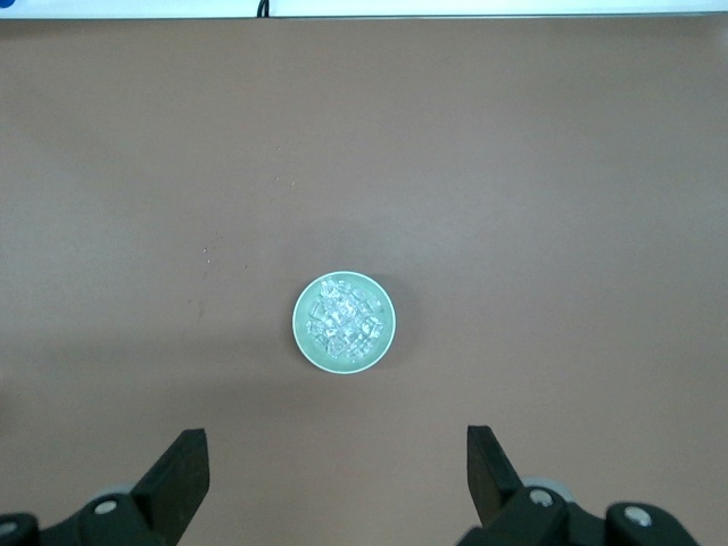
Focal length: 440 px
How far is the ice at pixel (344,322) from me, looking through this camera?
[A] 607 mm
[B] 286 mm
A

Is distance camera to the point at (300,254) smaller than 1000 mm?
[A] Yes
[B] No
A

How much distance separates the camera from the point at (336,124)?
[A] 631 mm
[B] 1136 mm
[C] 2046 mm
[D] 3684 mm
A

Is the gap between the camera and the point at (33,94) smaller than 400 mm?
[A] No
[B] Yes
A

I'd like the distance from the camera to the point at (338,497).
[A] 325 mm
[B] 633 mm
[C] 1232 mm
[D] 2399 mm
B

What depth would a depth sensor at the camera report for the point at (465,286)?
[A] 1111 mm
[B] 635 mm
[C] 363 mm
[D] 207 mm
B

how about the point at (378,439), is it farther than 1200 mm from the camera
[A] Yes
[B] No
B

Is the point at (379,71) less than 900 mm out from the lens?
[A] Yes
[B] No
A

